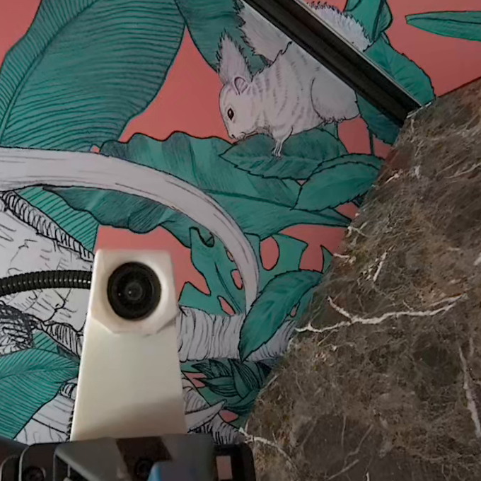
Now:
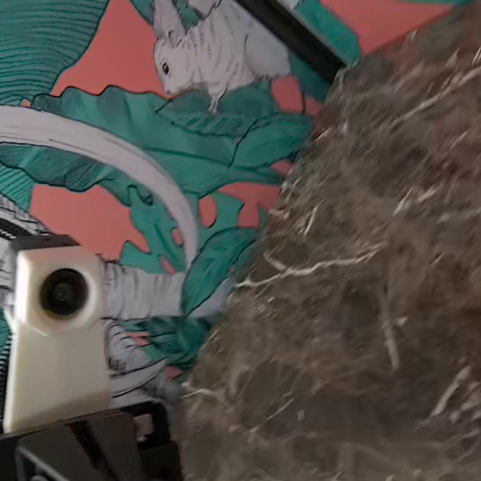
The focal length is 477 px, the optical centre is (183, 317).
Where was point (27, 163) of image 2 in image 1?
[94, 206]
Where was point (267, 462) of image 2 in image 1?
out of view
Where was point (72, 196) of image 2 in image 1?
[135, 238]
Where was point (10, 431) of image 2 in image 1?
moved
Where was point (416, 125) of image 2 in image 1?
out of view
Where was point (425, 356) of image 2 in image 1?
out of view
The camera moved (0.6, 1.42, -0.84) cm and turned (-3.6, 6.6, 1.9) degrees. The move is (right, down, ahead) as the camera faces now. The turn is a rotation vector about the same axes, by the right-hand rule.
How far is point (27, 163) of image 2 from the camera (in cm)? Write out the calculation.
In image 1: (94, 206)
Lens distortion: small, but non-square pixels can throw off triangulation
Depth ≈ 66.4 cm
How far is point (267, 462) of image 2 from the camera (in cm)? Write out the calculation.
In image 1: out of view, so can't triangulate
Depth ≈ 47.5 cm
